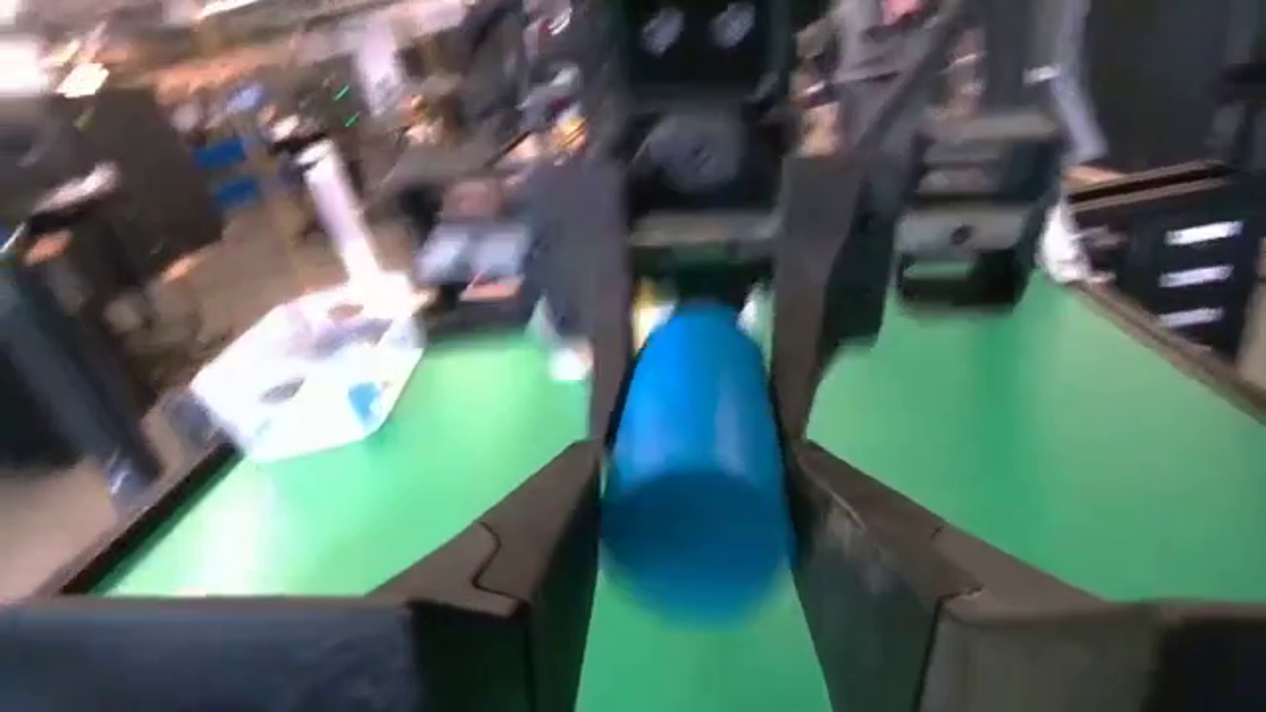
What would you say the width of the cylinder is? Answer: approximately 2.6 centimeters
